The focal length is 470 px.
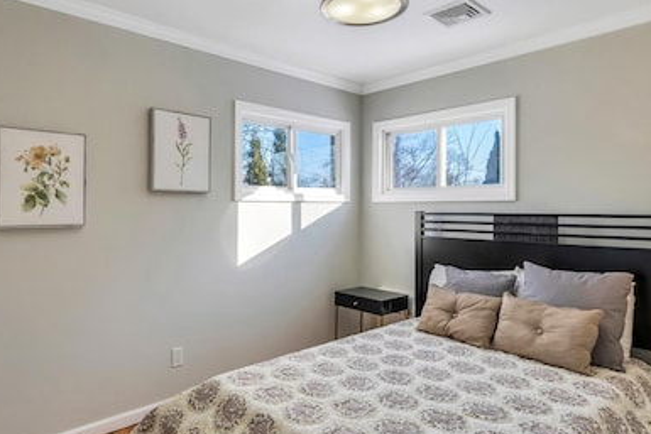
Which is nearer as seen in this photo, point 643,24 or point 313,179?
point 643,24

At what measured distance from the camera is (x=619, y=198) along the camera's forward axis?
2848 mm

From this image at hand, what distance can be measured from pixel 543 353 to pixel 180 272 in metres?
2.13

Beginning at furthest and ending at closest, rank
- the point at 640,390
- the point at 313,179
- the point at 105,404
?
the point at 313,179 → the point at 105,404 → the point at 640,390

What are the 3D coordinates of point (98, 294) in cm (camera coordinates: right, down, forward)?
(-131, 45, 265)

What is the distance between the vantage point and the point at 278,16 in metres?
2.73

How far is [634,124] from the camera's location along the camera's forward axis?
2.79m

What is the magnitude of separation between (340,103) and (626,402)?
2.91 meters

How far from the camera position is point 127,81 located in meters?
2.75

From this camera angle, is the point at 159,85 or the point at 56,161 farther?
the point at 159,85

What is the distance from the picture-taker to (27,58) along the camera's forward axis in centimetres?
237

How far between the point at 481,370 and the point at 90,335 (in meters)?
2.10

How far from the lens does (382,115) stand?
4.11 m

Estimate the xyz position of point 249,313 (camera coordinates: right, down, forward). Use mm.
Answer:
(-563, 700, 3420)

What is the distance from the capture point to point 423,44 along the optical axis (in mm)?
3229

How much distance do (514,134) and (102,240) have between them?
2736 mm

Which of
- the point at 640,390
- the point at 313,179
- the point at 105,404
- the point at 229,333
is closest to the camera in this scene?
the point at 640,390

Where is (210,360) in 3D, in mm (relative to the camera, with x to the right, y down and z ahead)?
(-794, 980, 3201)

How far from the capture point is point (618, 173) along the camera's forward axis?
286 cm

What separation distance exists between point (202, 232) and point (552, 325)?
2.13 m

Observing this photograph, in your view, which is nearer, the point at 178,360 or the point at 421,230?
the point at 178,360

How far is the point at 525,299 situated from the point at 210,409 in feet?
5.85

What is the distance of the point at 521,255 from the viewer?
3.14 metres
